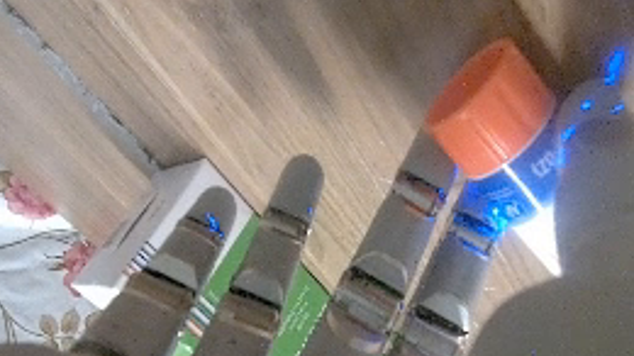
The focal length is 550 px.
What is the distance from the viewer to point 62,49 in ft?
0.890

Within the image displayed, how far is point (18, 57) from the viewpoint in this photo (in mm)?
306

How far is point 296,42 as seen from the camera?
181 millimetres

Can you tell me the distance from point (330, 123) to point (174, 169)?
12.3 centimetres

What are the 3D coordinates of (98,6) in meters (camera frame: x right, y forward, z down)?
(-0.083, 0.230, -0.058)

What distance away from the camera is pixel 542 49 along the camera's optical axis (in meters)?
0.134

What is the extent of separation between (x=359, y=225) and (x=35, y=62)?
187 mm

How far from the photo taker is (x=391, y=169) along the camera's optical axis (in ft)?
0.653

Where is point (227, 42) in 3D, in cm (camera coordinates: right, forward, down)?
(-3.0, 20.0, -4.1)

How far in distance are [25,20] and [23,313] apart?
1.029 feet

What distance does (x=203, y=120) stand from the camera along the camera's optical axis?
9.74 inches

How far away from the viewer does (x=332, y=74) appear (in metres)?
0.182

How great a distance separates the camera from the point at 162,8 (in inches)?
8.19

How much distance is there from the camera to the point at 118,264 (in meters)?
0.247

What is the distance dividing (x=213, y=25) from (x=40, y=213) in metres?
0.395

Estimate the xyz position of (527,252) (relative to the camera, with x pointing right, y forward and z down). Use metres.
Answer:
(0.074, 0.188, 0.025)

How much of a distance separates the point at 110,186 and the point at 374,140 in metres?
0.245
